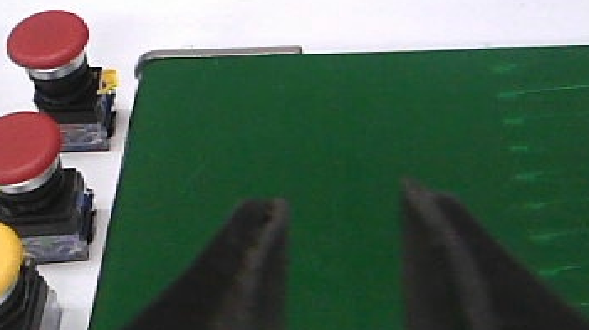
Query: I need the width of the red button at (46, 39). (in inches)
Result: Approximately 1.5 inches.
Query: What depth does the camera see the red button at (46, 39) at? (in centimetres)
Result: Approximately 39.4 centimetres.
